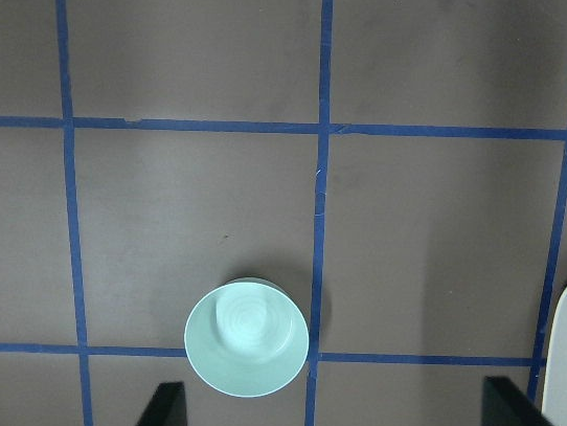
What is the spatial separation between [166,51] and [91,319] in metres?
0.29

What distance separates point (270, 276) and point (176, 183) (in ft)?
0.44

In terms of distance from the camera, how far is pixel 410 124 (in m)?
0.46

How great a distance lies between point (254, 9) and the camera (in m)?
0.44

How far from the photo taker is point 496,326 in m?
0.50

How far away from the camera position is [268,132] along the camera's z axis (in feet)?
1.53

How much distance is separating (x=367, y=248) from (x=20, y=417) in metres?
0.43

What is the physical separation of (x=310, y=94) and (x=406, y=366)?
0.991ft

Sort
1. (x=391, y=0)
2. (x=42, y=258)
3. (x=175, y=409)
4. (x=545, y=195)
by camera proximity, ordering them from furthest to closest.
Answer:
1. (x=42, y=258)
2. (x=545, y=195)
3. (x=391, y=0)
4. (x=175, y=409)

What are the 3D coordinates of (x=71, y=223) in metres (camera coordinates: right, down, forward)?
(-0.213, 0.011, 0.494)

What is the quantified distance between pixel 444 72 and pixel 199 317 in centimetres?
33.5

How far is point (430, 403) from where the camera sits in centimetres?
52.3

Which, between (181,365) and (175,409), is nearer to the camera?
(175,409)

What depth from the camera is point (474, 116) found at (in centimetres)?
45.4

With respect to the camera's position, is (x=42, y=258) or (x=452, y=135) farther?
(x=42, y=258)

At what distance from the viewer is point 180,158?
1.557 feet

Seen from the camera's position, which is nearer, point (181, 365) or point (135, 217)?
point (135, 217)

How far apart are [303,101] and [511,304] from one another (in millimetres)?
298

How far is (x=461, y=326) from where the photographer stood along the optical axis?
1.646ft

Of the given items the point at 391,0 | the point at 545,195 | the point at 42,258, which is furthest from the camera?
the point at 42,258

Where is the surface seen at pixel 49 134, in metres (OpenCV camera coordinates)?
(-0.226, -0.076, 0.475)

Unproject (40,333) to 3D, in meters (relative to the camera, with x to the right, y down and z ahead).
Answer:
(-0.259, 0.128, 0.523)

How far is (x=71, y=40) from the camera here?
45.4 cm
